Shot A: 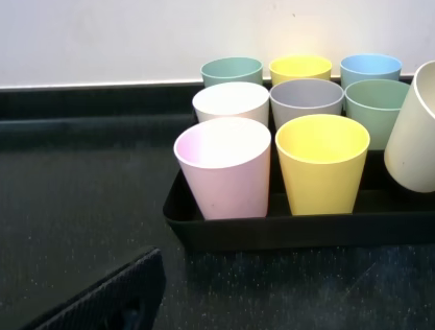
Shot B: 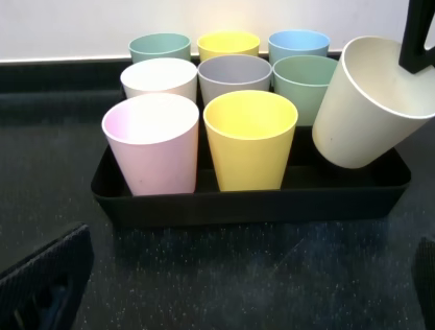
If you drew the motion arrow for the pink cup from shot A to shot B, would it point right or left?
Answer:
Left.
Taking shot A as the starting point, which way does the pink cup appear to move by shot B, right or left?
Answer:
Left.
